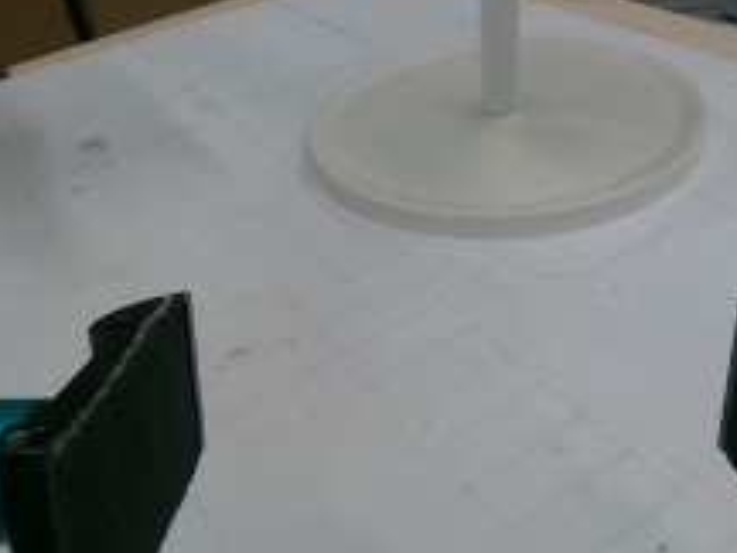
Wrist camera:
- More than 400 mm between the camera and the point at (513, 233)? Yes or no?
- No.
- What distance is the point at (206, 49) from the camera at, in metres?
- 0.578 m.
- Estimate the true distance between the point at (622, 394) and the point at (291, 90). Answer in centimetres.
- 32.3 cm.
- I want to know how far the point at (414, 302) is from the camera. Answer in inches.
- 11.7 in.
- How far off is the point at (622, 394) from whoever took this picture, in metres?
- 0.244 m.
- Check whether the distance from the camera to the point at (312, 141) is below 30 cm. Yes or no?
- No.
